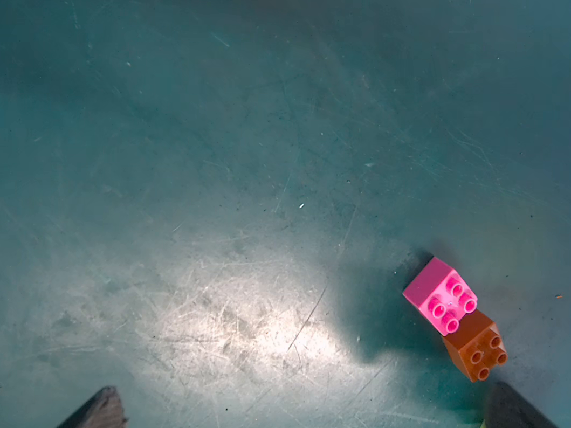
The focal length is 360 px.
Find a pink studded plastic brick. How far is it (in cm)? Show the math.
Pixel: (437, 291)
Edge pixels: (419, 273), (463, 317)
Apparent span = sqrt((463 - 419)^2 + (317 - 273)^2) = 62 px
True span ≈ 3.7 cm
Distance = focal length * true span / apparent span = 360 * 3.7 / 62 = 21.5 cm
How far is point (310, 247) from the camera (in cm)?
20.7
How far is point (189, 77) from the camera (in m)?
0.169
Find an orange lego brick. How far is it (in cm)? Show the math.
Pixel: (473, 343)
Edge pixels: (454, 363), (497, 329)
Apparent span = sqrt((497 - 454)^2 + (363 - 329)^2) = 55 px
True span ≈ 3.5 cm
Distance = focal length * true span / apparent span = 360 * 3.5 / 55 = 22.9 cm
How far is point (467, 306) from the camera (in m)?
0.227
